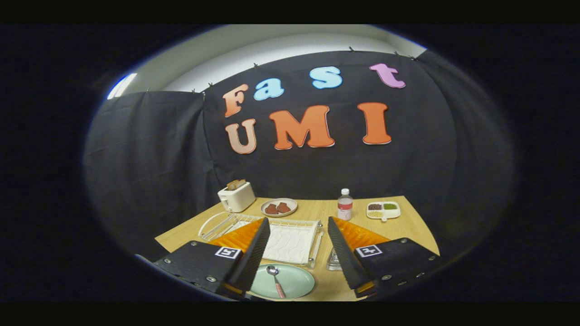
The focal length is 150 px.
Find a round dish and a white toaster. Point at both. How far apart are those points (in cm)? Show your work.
Round dish: pixel (291, 203), depth ≈ 79.3 cm
White toaster: pixel (238, 198), depth ≈ 75.5 cm
Difference across the image ≈ 28.7 cm
Depth difference = 79.3 - 75.5 = 3.8 cm
Distance = √(difference across the image² + depth difference²) = √(28.7² + 3.8²) = 29.0 cm
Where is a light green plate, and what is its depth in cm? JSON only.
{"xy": [295, 279], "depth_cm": 30.4}
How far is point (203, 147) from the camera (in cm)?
104.2
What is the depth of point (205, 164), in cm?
106.9
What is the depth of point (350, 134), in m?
0.689
